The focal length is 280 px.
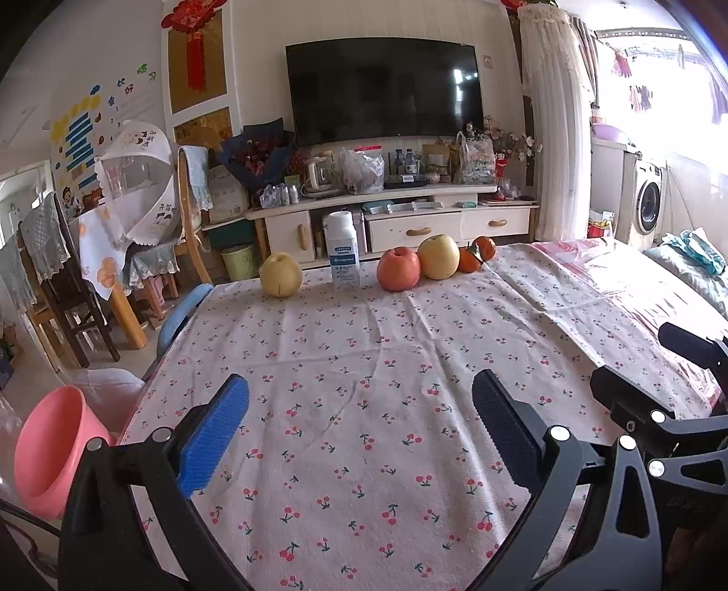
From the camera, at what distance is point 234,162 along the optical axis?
129.3 cm

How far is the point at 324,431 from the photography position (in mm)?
253

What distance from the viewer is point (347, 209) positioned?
58.84 inches

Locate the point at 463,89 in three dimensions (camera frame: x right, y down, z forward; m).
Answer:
(0.680, -1.354, 1.358)

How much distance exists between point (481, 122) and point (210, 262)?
1.999 meters

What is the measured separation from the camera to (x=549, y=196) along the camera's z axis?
1447 millimetres

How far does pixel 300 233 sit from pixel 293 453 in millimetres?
1355

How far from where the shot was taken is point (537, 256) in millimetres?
534

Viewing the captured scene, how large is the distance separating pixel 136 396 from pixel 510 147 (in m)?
2.151

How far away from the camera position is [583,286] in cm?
41.7

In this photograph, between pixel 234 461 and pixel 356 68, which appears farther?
pixel 356 68

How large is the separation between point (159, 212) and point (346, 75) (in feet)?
4.230

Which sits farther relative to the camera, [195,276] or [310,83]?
[195,276]

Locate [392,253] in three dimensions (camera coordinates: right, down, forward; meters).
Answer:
(0.055, -0.073, 0.462)

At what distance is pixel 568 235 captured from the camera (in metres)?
1.472

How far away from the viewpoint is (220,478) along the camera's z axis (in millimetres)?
202

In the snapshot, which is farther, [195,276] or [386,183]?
[195,276]
